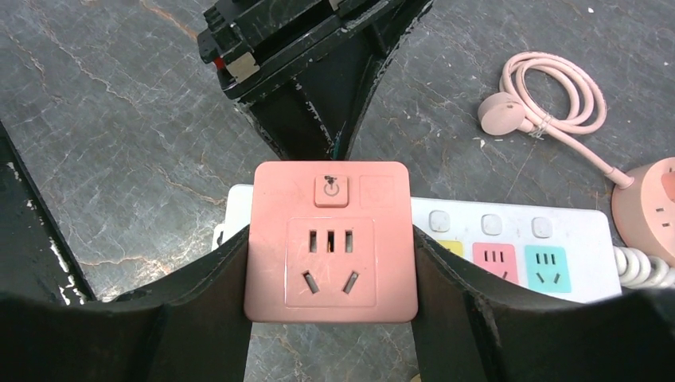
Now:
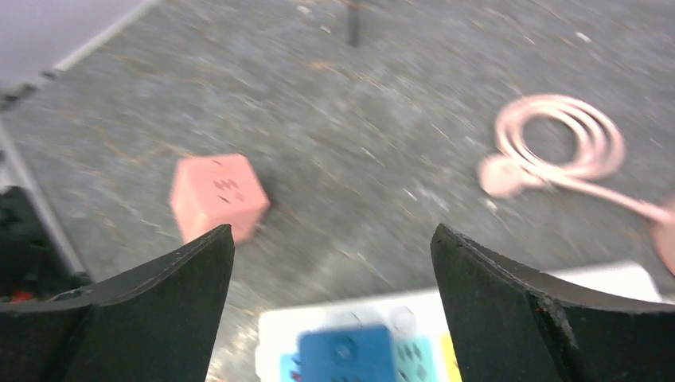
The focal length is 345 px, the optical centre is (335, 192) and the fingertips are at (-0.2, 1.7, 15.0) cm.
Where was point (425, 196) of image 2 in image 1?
[420, 118]
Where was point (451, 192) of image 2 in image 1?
[445, 120]
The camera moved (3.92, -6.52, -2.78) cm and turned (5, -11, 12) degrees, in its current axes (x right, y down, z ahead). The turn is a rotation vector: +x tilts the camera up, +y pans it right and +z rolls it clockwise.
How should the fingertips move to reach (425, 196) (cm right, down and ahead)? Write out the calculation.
Same point in image 1: (420, 118)
Lens distortion: small
Without the rotation = (420, 118) rotated by (-5, 11, -12) degrees = (477, 121)
Shift in y = 121 − 196 = -75 px
Pixels from centre = 121 − 192 = -71 px
Depth = (focal length × move down − pixels from centre × move ahead) ÷ shift = (345 × (-6.52) − (-71) × (-2.78)) ÷ (-75) = (-2249.4 − 197.38) ÷ (-75) = -2446.78 ÷ (-75) = 32.6 cm
Right of the camera = (x − centre x) × depth ÷ focal length = (425 − 335) × 32.6 ÷ 345 = 8.5 cm
Down from the camera = (y − centre y) × depth ÷ focal length = (196 − 192) × 32.6 ÷ 345 = 0.4 cm
From the fingertips = (right, down, depth) − fingertips = (8.5, 0.4, 32.6) − (-0.2, 1.7, 15.0) = (8.7, -1.3, 17.6) cm
Between the fingers? no
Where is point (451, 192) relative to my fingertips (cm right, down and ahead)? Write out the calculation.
Same point in image 1: (445, 120)
Lens distortion: small
Without the rotation = (445, 120) rotated by (-5, 11, -12) degrees = (504, 117)
Shift in y = 117 − 192 = -75 px
Pixels from centre = 117 − 192 = -75 px
Depth = (focal length × move down − pixels from centre × move ahead) ÷ shift = (345 × (-6.52) − (-75) × (-2.78)) ÷ (-75) = (-2249.4 − 208.5) ÷ (-75) = -2457.9 ÷ (-75) = 32.8 cm
Right of the camera = (x − centre x) × depth ÷ focal length = (451 − 335) × 32.8 ÷ 345 = 11.0 cm
Down from the camera = (y − centre y) × depth ÷ focal length = (192 − 192) × 32.8 ÷ 345 = 0.0 cm
From the fingertips = (right, down, depth) − fingertips = (11.0, 0.0, 32.8) − (-0.2, 1.7, 15.0) = (11.2, -1.7, 17.8) cm
Between the fingers? no
